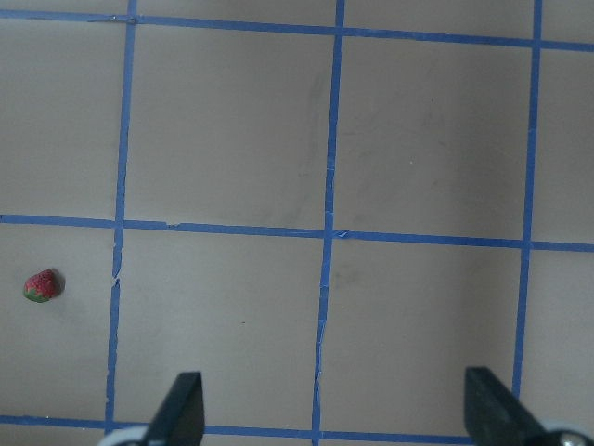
What's the left-right separation from the fingertips to the strawberry @ x=40, y=285?
1) 301 mm to the left
2) 301 mm to the right
-> 1)
Report the distance the strawberry @ x=40, y=285 lies ahead of the fingertips along the gripper's heading.
1) 309 mm
2) 661 mm
-> 1)
